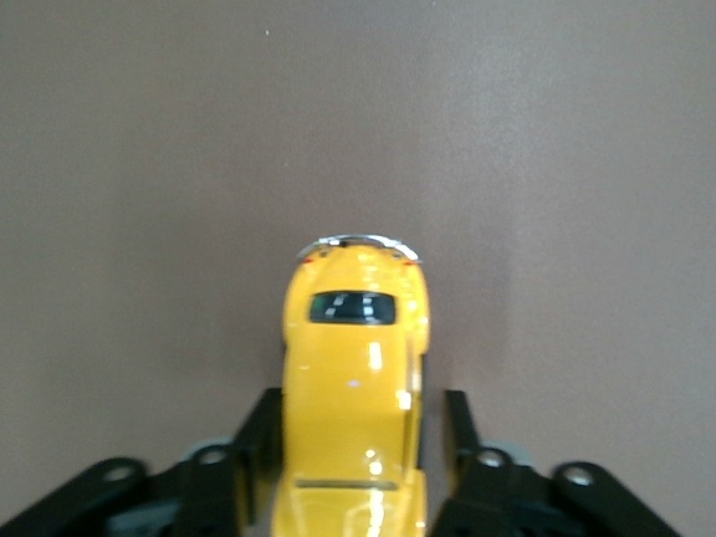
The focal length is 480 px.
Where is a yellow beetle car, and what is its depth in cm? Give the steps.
Pixel: (352, 481)
Endpoints: (283, 385), (420, 387)
Apparent size = √((420 - 283)² + (387 - 385)²) = 137 px
Actual size ≈ 3.9 cm
Distance = focal length × actual size / apparent size = 480 × 3.9 / 137 = 13.7 cm
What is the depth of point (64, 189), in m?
0.17
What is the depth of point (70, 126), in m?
0.17
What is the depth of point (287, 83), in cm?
17.7
